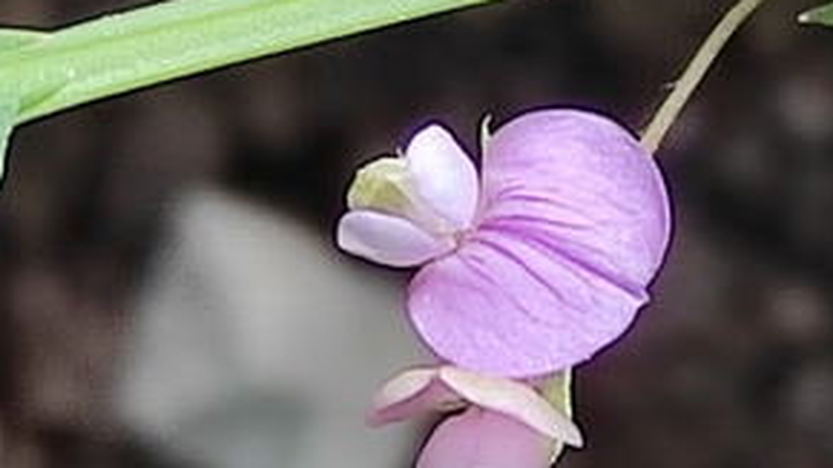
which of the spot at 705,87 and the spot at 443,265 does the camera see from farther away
the spot at 705,87
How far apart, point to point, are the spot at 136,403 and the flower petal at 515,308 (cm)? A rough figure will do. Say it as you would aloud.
ten centimetres
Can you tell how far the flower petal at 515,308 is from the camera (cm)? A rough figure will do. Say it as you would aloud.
thirteen centimetres
